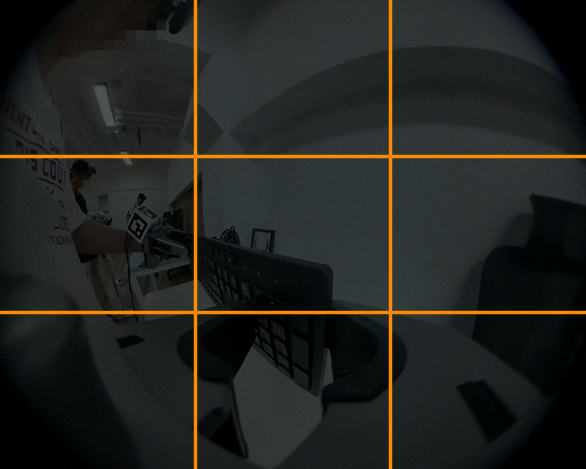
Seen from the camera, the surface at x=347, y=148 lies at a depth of forty-two centimetres.
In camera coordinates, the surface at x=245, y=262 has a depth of twelve centimetres.
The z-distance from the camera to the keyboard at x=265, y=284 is eleven centimetres.
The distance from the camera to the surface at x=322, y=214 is fifty-two centimetres.
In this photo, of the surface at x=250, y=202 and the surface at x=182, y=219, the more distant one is the surface at x=182, y=219.
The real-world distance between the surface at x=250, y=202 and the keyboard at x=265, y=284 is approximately seventy-two centimetres.
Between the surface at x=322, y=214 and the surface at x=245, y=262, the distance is forty-four centimetres.
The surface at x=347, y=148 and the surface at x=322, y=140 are eleven centimetres apart.
